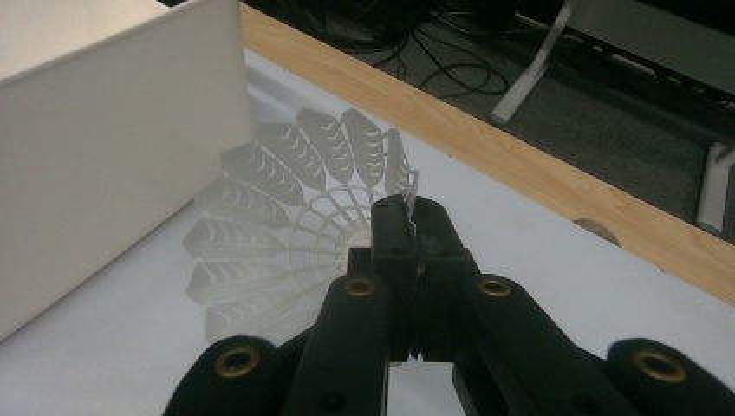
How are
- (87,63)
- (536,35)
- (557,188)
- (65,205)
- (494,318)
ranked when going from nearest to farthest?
(494,318) → (87,63) → (65,205) → (557,188) → (536,35)

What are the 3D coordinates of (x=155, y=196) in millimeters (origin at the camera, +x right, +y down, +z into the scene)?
(-137, -7, 244)

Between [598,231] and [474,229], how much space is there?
0.14m

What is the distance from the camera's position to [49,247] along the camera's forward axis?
199 millimetres

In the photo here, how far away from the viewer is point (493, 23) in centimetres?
151.1

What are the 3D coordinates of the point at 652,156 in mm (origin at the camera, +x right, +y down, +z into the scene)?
(1058, -186, 1384)

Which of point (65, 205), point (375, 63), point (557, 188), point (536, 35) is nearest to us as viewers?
point (65, 205)

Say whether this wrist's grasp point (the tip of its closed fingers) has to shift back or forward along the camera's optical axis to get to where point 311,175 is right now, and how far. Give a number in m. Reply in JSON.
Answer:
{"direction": "forward", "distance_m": 0.051}

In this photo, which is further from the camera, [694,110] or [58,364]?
[694,110]

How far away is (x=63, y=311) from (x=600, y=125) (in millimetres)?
1686

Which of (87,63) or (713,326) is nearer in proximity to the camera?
(87,63)

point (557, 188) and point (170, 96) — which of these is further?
point (557, 188)

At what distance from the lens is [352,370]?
0.05 m

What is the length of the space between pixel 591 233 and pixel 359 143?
0.861 ft

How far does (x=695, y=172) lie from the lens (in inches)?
53.60

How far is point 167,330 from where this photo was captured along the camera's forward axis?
23.5cm

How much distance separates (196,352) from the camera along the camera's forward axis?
0.23 metres

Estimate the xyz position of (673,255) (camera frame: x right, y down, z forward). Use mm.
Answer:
(288, 46, 351)

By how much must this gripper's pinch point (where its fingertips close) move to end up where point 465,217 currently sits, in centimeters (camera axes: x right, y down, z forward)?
(7.4, 0.2, 20.6)

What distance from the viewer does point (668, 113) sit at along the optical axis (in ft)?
5.09

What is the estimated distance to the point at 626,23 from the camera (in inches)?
52.14

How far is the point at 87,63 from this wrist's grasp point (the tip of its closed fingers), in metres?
0.15

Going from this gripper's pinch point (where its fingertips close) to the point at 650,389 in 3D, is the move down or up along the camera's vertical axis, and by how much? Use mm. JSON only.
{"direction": "down", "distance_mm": 18}

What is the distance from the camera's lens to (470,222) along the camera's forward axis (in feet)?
1.04

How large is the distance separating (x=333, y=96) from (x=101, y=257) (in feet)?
0.82

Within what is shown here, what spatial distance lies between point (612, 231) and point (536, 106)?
4.148 ft

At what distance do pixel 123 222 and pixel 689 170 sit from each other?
68.72 inches
